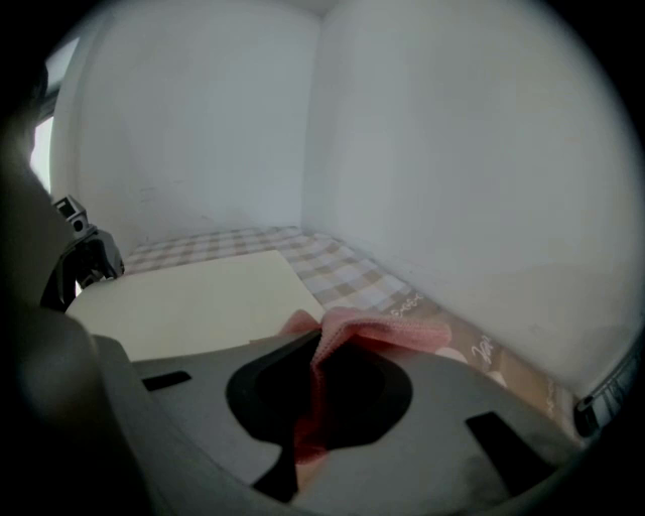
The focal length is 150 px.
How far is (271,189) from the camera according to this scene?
0.590 metres

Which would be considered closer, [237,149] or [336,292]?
[336,292]

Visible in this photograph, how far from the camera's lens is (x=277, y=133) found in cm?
50.2

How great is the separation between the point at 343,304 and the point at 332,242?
239 mm

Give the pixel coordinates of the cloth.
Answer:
[378,332]

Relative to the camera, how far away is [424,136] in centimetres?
22.5

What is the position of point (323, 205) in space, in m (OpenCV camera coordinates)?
(-0.002, -0.180, 0.543)

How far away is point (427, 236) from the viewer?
271 millimetres

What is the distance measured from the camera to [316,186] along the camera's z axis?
1.822 feet

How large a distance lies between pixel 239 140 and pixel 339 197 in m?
0.433

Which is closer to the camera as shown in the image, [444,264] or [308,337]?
[308,337]

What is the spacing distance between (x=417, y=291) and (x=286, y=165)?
0.645 meters

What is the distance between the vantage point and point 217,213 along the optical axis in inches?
19.99

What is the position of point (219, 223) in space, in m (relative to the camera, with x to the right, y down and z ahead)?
(-0.411, -0.121, 0.525)

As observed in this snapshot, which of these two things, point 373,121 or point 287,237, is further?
point 287,237

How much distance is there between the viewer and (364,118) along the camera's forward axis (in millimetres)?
321

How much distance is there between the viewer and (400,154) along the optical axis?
0.277m

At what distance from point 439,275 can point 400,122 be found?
342 millimetres
